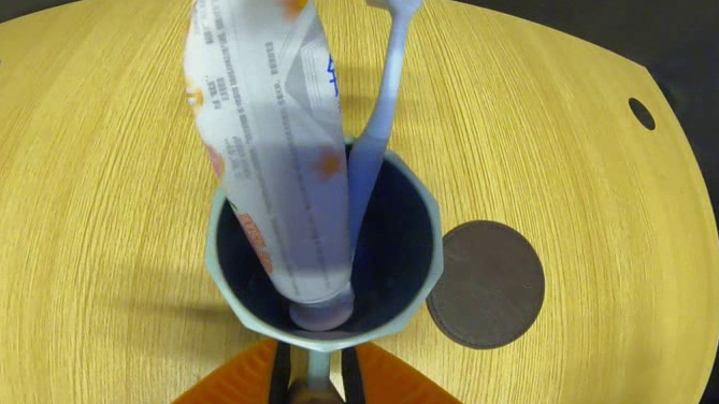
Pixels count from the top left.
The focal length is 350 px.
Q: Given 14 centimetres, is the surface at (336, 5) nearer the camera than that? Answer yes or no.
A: no
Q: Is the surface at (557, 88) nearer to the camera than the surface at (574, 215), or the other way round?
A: the surface at (574, 215)
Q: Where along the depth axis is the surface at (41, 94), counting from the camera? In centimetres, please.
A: 25.2 centimetres
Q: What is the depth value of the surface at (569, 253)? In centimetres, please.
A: 28.3 centimetres
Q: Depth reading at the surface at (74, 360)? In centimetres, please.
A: 16.5 centimetres
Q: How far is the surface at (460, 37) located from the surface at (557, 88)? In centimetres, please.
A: 15.1 centimetres
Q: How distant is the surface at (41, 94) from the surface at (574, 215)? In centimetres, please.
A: 61.2 centimetres
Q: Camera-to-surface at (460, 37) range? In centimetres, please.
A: 37.2 centimetres
